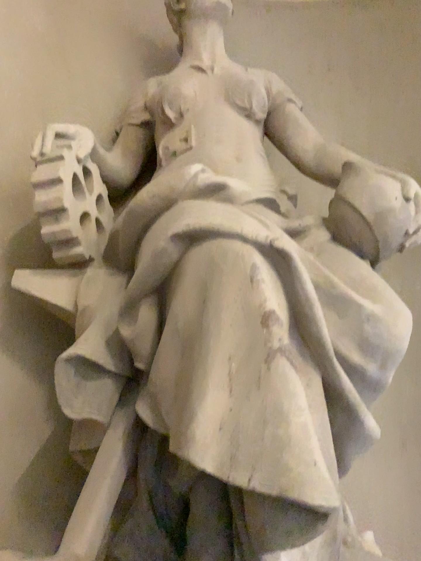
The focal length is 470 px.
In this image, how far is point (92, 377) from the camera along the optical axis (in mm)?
1502

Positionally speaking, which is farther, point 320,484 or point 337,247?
point 337,247

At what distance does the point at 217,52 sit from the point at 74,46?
0.85 meters

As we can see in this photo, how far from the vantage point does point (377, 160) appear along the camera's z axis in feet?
9.75

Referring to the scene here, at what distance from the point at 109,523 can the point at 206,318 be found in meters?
0.82

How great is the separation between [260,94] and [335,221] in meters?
0.93

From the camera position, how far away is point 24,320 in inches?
82.4

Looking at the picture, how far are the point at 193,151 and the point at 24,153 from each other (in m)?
0.87

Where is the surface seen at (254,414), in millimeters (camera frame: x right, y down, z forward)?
(89, 280, 971)

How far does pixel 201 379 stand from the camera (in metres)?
1.04

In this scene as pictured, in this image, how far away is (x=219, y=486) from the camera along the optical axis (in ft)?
4.24

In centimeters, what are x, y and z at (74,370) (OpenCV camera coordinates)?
(-43, 29, 147)

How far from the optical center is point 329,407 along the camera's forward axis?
134 cm

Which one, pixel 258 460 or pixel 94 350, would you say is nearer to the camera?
pixel 258 460

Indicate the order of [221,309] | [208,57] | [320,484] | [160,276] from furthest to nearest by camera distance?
[208,57]
[160,276]
[221,309]
[320,484]

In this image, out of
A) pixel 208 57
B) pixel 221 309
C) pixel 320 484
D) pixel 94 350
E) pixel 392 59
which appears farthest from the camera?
pixel 392 59

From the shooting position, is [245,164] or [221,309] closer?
[221,309]

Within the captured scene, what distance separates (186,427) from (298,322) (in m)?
0.40

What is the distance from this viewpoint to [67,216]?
5.54ft

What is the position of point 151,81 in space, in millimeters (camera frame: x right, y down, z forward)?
(-311, -1026, 2434)

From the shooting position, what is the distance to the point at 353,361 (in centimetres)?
142

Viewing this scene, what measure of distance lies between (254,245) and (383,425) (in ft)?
5.67

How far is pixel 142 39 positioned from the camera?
301 centimetres
